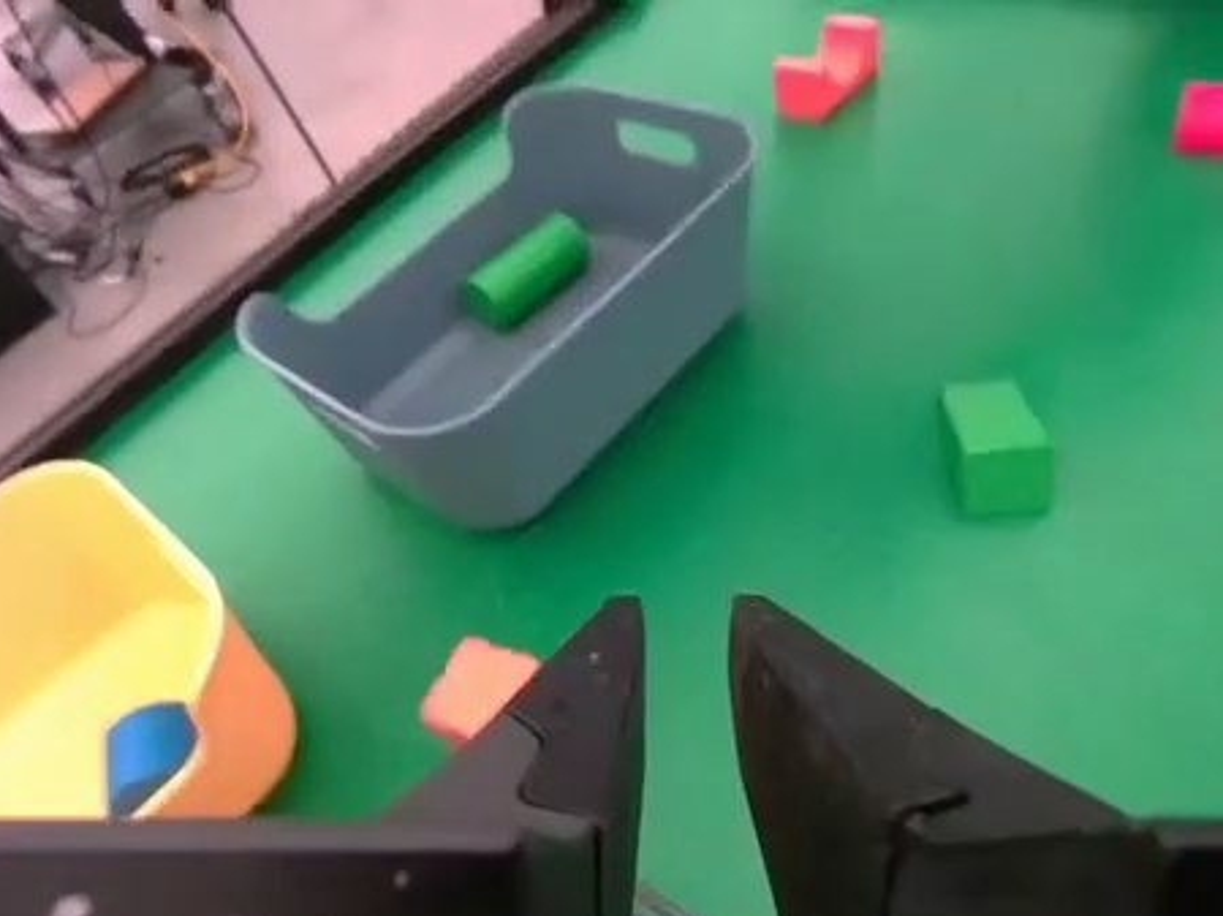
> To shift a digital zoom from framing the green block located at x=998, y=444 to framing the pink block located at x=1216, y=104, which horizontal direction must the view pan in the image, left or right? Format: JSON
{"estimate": "right"}
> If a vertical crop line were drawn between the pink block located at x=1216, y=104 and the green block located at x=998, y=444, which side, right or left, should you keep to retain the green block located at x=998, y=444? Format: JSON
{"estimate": "left"}
